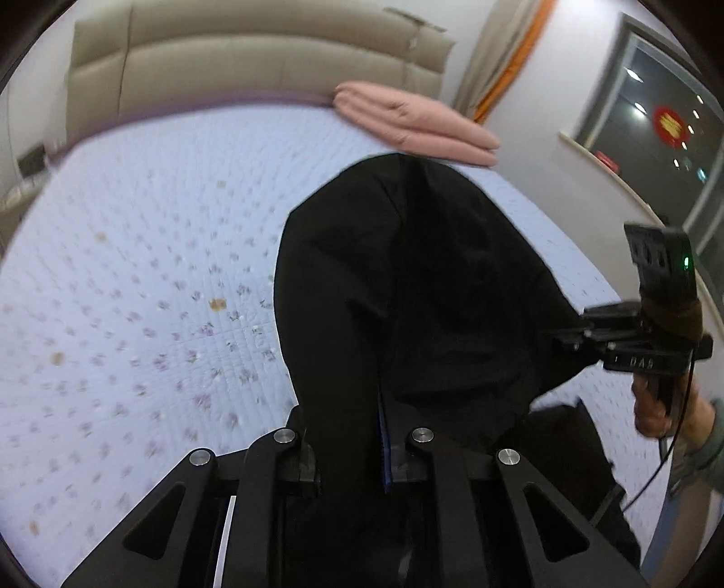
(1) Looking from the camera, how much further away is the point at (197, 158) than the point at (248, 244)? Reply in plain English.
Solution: My estimate is 13.5 centimeters.
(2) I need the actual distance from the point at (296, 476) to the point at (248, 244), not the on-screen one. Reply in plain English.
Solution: Best guess: 34.5 centimeters.
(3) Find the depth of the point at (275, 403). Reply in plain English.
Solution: 23.4 centimeters from the camera.
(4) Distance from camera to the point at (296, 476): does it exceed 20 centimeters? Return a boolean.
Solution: false
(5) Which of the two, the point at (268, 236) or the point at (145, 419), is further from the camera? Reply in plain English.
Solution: The point at (268, 236), it's more distant.
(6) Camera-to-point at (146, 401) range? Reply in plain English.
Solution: I'd estimate 19.6 centimeters.
